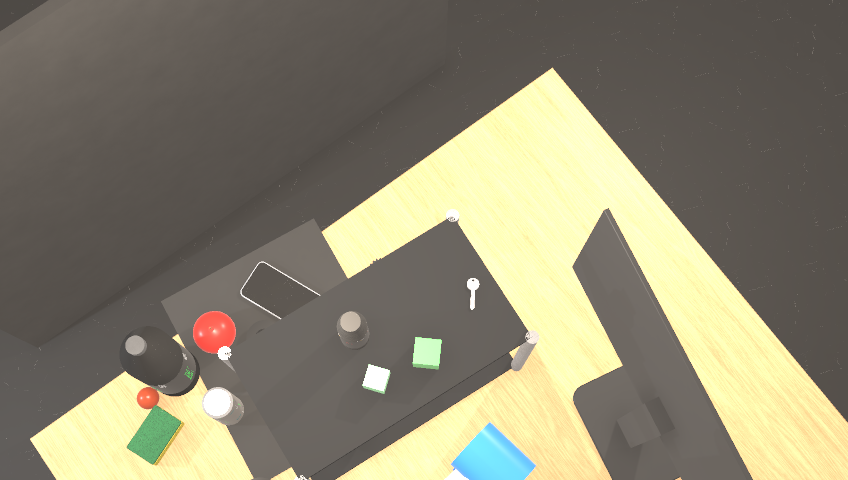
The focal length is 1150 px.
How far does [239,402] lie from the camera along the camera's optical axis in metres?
2.038

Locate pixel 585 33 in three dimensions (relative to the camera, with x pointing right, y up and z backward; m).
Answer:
(0.414, 0.530, -2.961)

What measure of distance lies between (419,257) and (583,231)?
0.457 m

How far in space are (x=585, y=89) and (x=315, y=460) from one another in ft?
4.868

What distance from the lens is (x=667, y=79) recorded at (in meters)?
2.930

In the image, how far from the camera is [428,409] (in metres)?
2.075

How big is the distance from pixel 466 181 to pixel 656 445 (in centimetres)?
59.9

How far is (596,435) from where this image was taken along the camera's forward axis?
2.068m

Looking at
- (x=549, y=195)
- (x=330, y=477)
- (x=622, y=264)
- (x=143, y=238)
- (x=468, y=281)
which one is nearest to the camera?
(x=622, y=264)

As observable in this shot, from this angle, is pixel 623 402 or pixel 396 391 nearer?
pixel 396 391

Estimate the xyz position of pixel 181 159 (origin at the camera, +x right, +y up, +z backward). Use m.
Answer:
(-0.499, 0.166, -2.375)

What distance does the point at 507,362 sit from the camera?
2097 mm

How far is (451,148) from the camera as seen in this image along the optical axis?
7.257 ft

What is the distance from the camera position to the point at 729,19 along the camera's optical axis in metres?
2.972

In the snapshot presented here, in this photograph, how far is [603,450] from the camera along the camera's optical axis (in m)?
2.061

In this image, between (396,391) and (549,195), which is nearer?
(396,391)

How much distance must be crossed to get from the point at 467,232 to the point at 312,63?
0.523 metres
